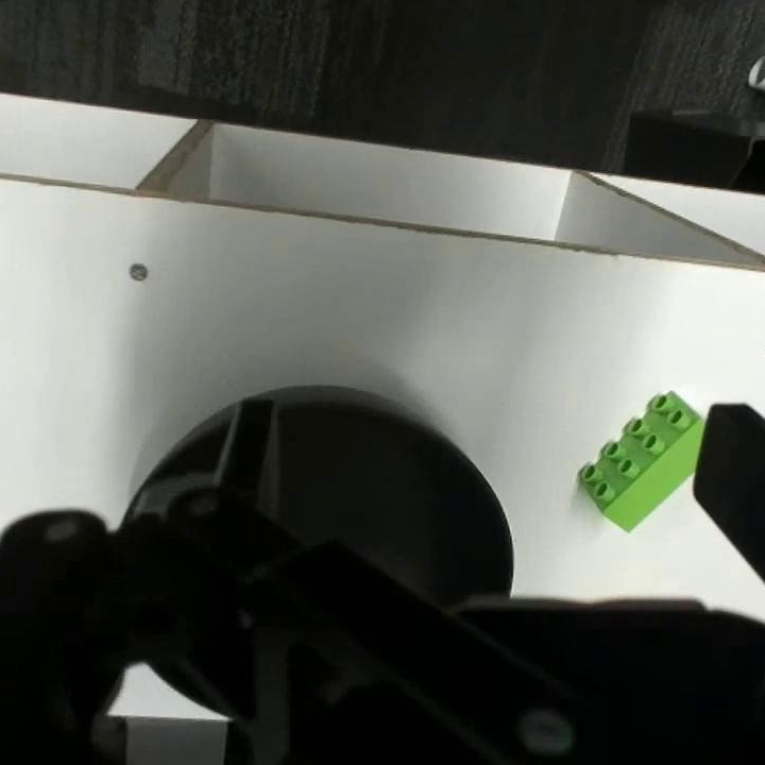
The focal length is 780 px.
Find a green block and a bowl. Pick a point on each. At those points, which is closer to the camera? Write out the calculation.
Green block: at (642, 458), depth ≈ 42.0 cm
Bowl: at (403, 479), depth ≈ 35.1 cm
Depths: 35.1 < 42.0
Closer: bowl
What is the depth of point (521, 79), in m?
1.15
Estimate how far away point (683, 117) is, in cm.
110.3
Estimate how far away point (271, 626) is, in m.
0.09
